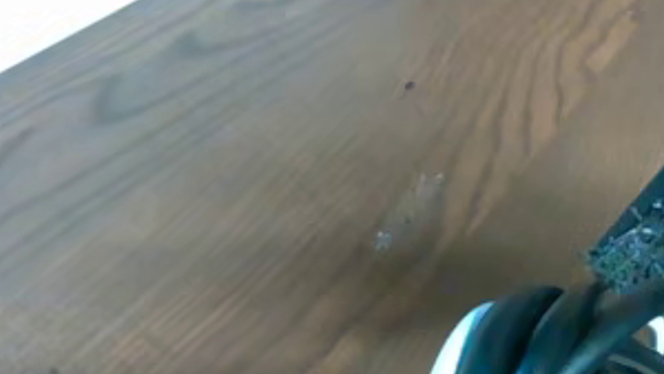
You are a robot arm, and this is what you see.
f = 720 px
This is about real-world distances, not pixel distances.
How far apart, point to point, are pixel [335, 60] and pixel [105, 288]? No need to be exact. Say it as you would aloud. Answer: twenty-six centimetres
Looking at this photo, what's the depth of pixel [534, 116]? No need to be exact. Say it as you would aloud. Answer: fifty-four centimetres
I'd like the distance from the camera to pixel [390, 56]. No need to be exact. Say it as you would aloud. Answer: fifty-nine centimetres
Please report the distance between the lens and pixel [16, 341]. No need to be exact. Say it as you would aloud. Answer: thirty-nine centimetres
